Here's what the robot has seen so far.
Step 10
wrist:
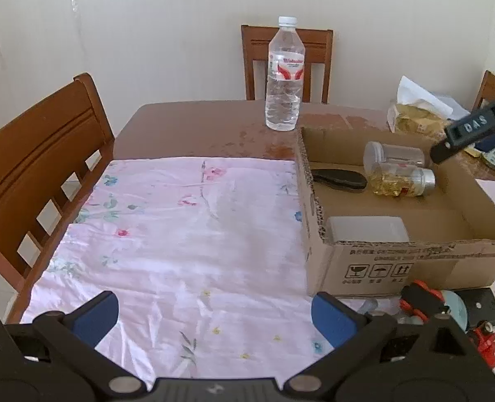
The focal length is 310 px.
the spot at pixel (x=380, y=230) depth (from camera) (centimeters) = 28.1
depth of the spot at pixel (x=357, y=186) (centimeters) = 39.6
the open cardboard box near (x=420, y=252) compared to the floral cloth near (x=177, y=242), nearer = open cardboard box
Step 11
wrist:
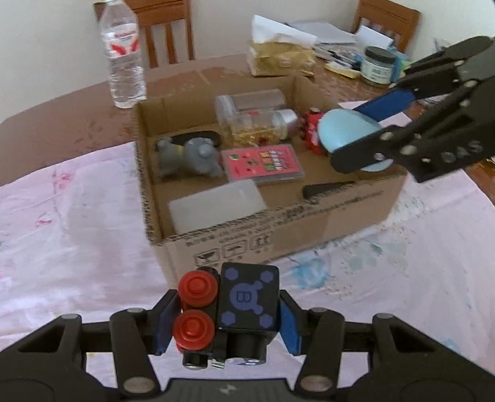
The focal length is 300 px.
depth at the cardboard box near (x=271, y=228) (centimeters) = 24.2
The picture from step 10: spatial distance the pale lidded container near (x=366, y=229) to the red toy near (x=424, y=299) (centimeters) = 9.0
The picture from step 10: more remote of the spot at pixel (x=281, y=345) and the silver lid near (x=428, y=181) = silver lid near (x=428, y=181)
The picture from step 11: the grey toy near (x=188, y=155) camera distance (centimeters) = 31.5
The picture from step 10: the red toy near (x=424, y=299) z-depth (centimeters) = 22.1
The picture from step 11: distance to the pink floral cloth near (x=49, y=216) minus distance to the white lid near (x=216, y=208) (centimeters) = 5.2
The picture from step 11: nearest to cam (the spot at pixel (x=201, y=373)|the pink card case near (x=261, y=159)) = spot at pixel (x=201, y=373)
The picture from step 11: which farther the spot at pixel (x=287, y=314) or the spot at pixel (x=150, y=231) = spot at pixel (x=150, y=231)
